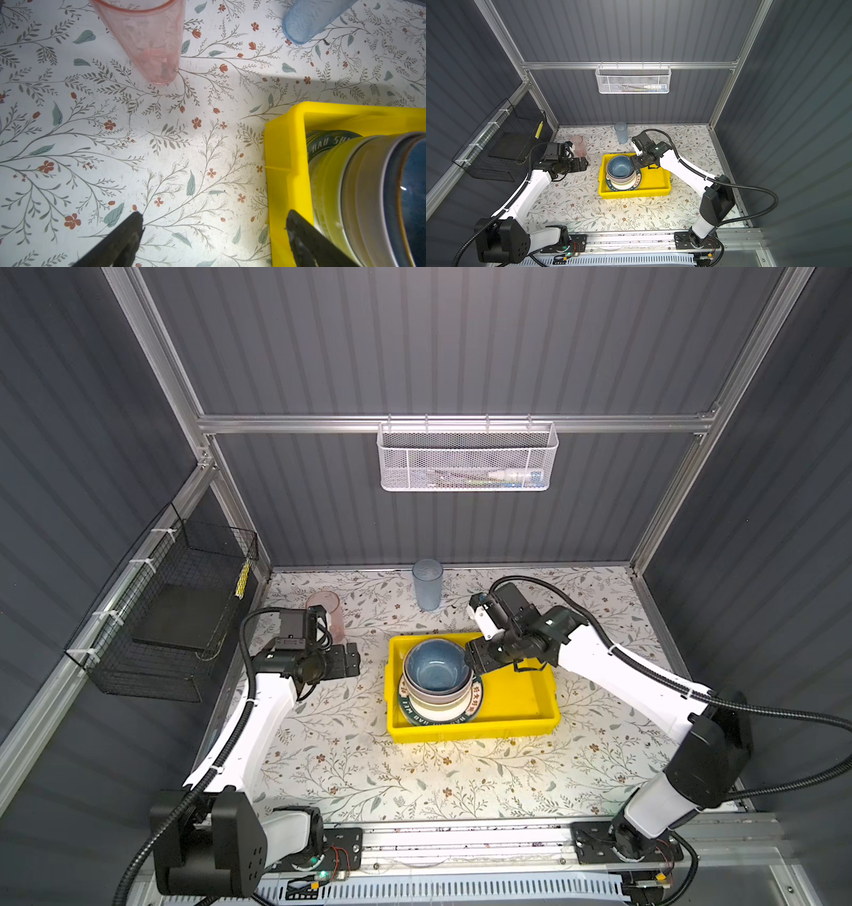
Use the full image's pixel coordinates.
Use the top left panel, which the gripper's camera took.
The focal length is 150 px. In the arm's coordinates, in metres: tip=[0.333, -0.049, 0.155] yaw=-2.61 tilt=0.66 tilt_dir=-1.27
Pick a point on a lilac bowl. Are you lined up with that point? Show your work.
Lilac bowl: pixel (373, 196)
Where the gripper would land if it went straight down: (196, 186)
Offset right in the picture ≈ 0.142 m
Offset up in the picture ≈ 0.006 m, after correcting for the viewing angle (in raw pixels, the point is below the landing spot)
Picture right, in the arm's axes = (cos(yaw), sin(yaw)) = (cos(-2.61), sin(-2.61)) = (-0.862, -0.507)
Picture up, in the arm's axes = (-sin(yaw), cos(yaw)) = (0.507, -0.862)
Move = offset right × picture right + offset up × picture up = 0.142 × (-0.862, -0.507) + 0.006 × (0.507, -0.862) = (-0.119, -0.077) m
New position = tip + move = (0.333, -0.049) + (-0.119, -0.077) = (0.214, -0.126) m
Distance to move = √((-0.119)² + (-0.077)²) = 0.142 m
Lined up (within 0.02 m)? 0.142 ≥ 0.02, so no
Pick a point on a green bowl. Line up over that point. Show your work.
Green bowl: pixel (332, 184)
Where the gripper would land if it went straight down: (196, 186)
Offset right in the picture ≈ 0.146 m
Offset up in the picture ≈ 0.009 m
Picture right, in the arm's axes = (cos(yaw), sin(yaw)) = (cos(-2.61), sin(-2.61)) = (-0.862, -0.507)
Picture up, in the arm's axes = (-sin(yaw), cos(yaw)) = (0.507, -0.862)
Move = offset right × picture right + offset up × picture up = 0.146 × (-0.862, -0.507) + 0.009 × (0.507, -0.862) = (-0.121, -0.082) m
New position = tip + move = (0.333, -0.049) + (-0.121, -0.082) = (0.212, -0.131) m
Distance to move = √((-0.121)² + (-0.082)²) = 0.146 m
Lined up before the move (within 0.02 m)? 0.146 ≥ 0.02, so no
